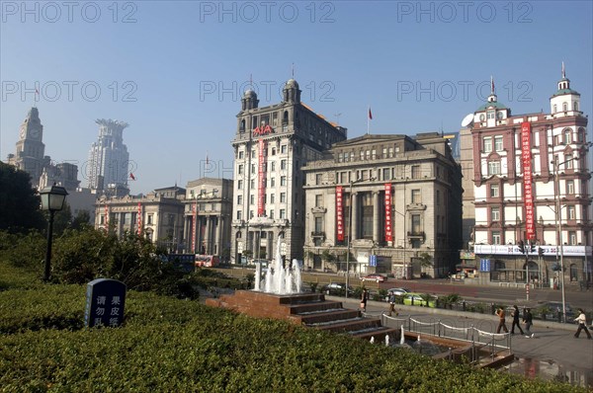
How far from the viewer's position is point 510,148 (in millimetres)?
56781

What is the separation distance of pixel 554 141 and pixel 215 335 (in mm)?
58802

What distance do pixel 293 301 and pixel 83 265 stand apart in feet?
24.5

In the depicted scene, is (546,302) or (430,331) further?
(546,302)

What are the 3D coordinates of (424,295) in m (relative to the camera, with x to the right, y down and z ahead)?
(9.18, 7.12, 30.91)

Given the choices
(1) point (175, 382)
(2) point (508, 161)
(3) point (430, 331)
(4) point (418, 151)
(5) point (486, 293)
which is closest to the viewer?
(1) point (175, 382)

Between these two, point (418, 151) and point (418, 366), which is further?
point (418, 151)

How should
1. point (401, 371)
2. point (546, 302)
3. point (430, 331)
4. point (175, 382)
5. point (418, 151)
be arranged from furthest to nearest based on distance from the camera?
point (418, 151), point (546, 302), point (430, 331), point (401, 371), point (175, 382)

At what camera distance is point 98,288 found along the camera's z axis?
796 cm

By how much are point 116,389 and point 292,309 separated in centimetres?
1022

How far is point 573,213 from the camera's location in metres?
51.9

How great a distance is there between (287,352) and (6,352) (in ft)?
12.0

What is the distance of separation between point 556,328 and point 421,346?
12592 mm

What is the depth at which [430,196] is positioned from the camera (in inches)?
2581

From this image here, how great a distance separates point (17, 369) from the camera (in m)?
4.95

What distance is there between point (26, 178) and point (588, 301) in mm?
63560

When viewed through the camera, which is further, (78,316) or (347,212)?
(347,212)

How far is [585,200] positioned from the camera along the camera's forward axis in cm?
5162

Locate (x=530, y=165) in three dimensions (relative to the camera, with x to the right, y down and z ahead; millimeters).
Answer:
(29179, -3886, 53812)

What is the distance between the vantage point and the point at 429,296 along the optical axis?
97.6 feet

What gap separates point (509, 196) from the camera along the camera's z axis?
5628 cm

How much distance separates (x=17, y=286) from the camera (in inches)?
447

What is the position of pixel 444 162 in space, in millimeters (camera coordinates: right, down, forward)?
(23908, -5517, 69750)
